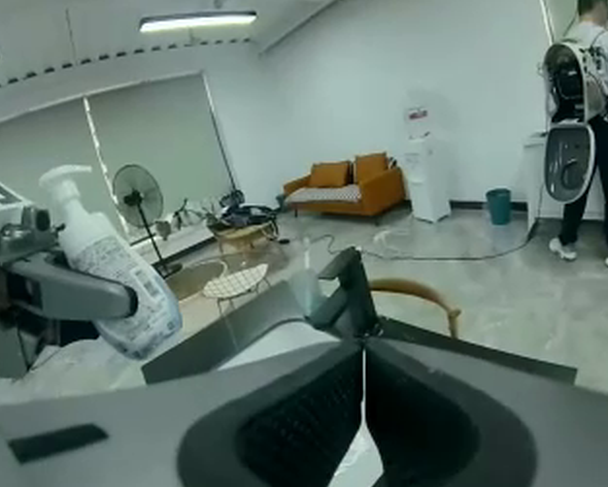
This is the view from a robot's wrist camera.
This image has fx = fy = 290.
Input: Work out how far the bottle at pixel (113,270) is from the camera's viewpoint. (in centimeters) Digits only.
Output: 22.3
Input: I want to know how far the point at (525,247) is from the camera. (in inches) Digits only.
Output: 69.0
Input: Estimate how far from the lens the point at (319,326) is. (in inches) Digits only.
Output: 20.0
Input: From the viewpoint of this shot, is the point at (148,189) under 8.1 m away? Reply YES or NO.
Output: YES
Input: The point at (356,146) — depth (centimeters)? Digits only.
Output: 349.8
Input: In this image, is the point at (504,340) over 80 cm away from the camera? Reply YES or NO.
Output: YES
